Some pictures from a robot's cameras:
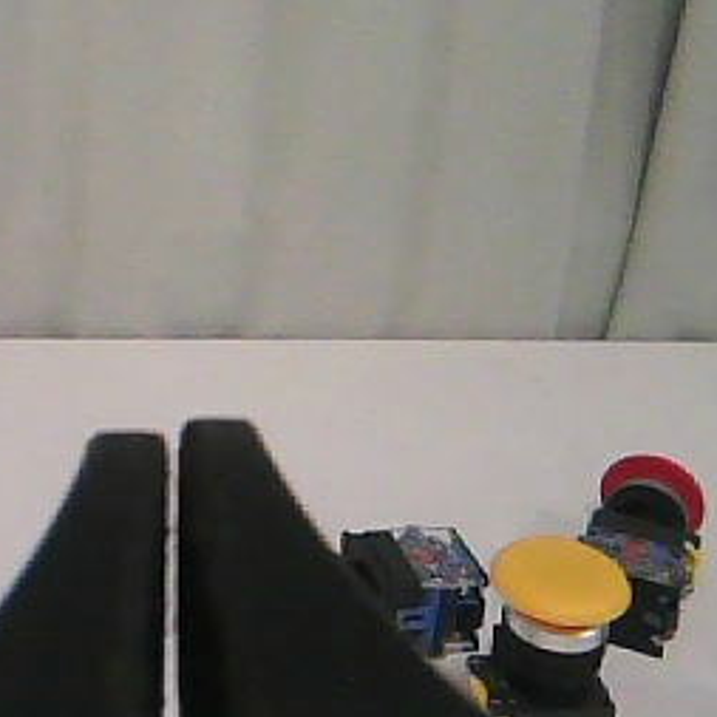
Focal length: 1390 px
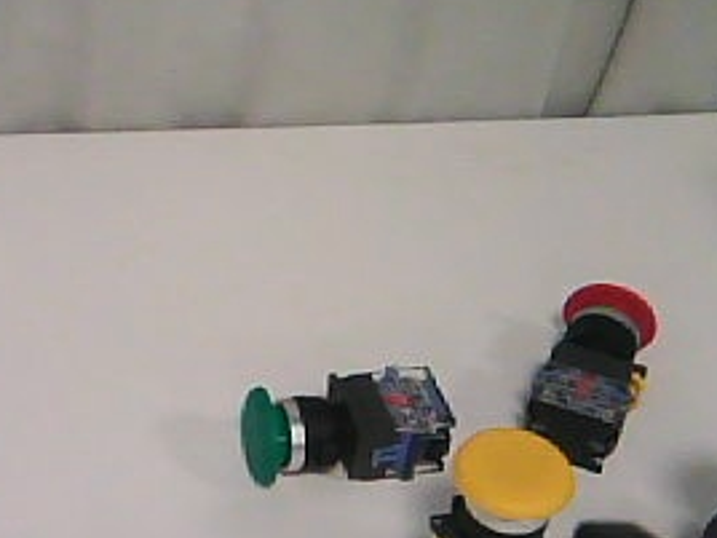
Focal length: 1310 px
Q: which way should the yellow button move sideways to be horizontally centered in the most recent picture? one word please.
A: left
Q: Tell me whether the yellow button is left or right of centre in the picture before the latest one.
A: right
